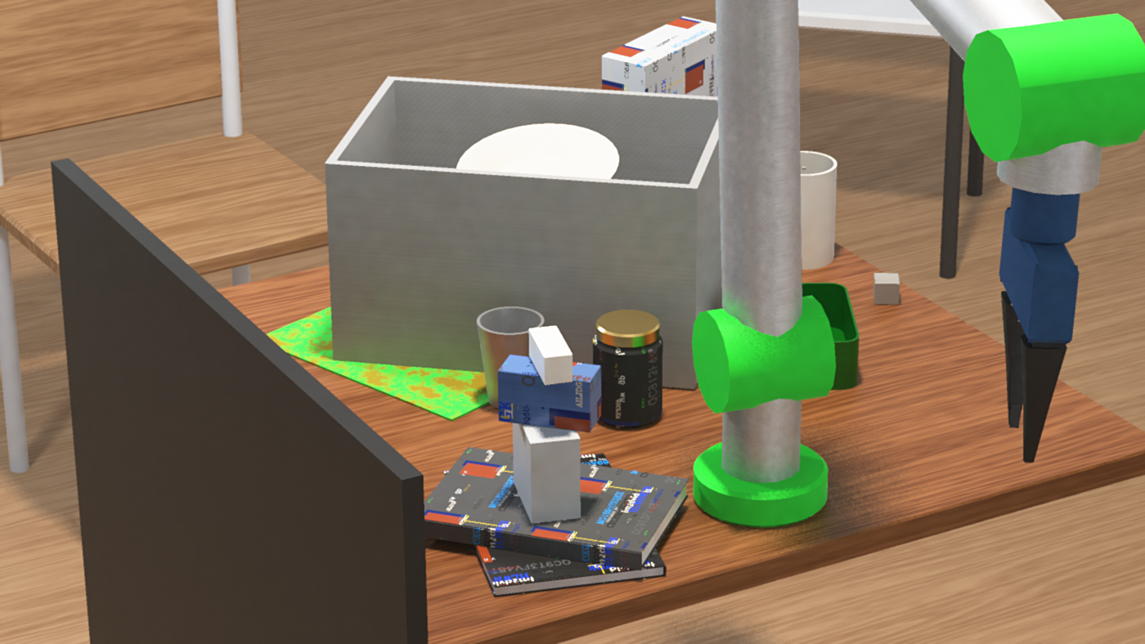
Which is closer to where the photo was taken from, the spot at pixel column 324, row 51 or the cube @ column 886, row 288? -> The cube @ column 886, row 288
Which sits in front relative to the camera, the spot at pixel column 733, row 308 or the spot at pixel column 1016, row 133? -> The spot at pixel column 1016, row 133
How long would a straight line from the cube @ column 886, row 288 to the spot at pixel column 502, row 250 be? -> 1.5 ft
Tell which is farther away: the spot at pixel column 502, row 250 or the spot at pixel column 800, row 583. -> The spot at pixel column 800, row 583
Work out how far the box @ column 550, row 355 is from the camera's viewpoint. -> 9.1 ft
